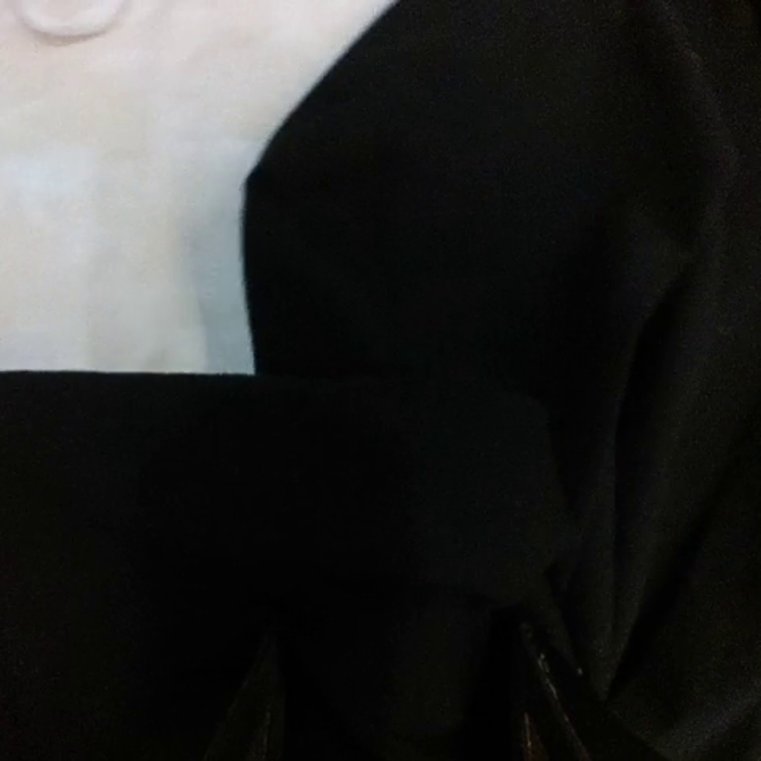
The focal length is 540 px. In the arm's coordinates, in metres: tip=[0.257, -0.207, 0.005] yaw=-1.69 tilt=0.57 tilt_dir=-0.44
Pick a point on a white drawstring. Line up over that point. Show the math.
White drawstring: pixel (91, 22)
Where the gripper would land: (397, 651)
Gap right in the picture: about -0.078 m
Gap up in the picture: about 0.144 m
Picture right, in the arm's axes = (cos(yaw), sin(yaw)) = (cos(-1.69), sin(-1.69)) = (-0.119, -0.993)
Picture up, in the arm's axes = (-sin(yaw), cos(yaw)) = (0.993, -0.119)
Move = gap right * picture right + gap up * picture up = -0.078 * (-0.119, -0.993) + 0.144 * (0.993, -0.119) = (0.152, 0.060) m
Target = tip + move = (0.257, -0.207) + (0.152, 0.060) = (0.409, -0.147) m
Length of the move = sqrt(0.152^2 + 0.060^2) = 0.163 m
Lined up to begin with (within 0.02 m)? 0.163 >= 0.02, so no
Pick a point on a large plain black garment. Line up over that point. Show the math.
Large plain black garment: pixel (577, 249)
Where the gripper would land: (397, 651)
Gap right in the picture: about 0.044 m
Gap up in the picture: about 0.084 m
Picture right, in the arm's axes = (cos(yaw), sin(yaw)) = (cos(-1.69), sin(-1.69)) = (-0.119, -0.993)
Picture up, in the arm's axes = (-sin(yaw), cos(yaw)) = (0.993, -0.119)
Move = gap right * picture right + gap up * picture up = 0.044 * (-0.119, -0.993) + 0.084 * (0.993, -0.119) = (0.078, -0.054) m
Target = tip + move = (0.257, -0.207) + (0.078, -0.054) = (0.335, -0.261) m
Length of the move = sqrt(0.078^2 + (-0.054)^2) = 0.095 m
Lined up to begin with (within 0.02 m)? 0.095 >= 0.02, so no
